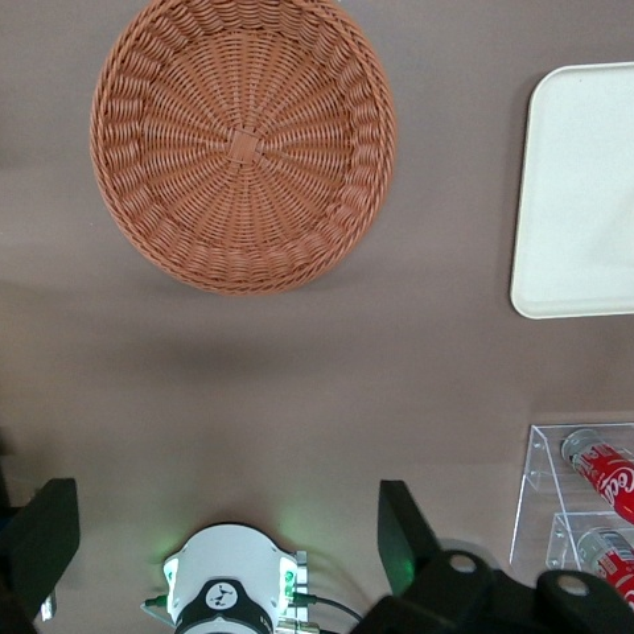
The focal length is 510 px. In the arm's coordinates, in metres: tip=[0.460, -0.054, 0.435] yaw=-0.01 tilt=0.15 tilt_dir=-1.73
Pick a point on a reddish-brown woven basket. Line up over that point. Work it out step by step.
Reddish-brown woven basket: at (239, 139)
Where the gripper would land: (265, 254)
Gap right in the image ≈ -0.025 m
Gap up in the image ≈ 0.118 m
Image right, in the arm's axes = (cos(yaw), sin(yaw)) = (cos(-0.01), sin(-0.01)) = (1.000, -0.010)
Image up, in the arm's axes = (-sin(yaw), cos(yaw)) = (0.010, 1.000)
Move = gap right · image right + gap up · image up = -0.025 · (1.000, -0.010) + 0.118 · (0.010, 1.000) = (-0.024, 0.118) m
New position = tip + move = (0.460, -0.054) + (-0.024, 0.118) = (0.436, 0.064) m
Length of the move = √((-0.024)² + 0.118²) = 0.120 m
Lined up already (within 0.02 m)? 0.120 ≥ 0.02, so no
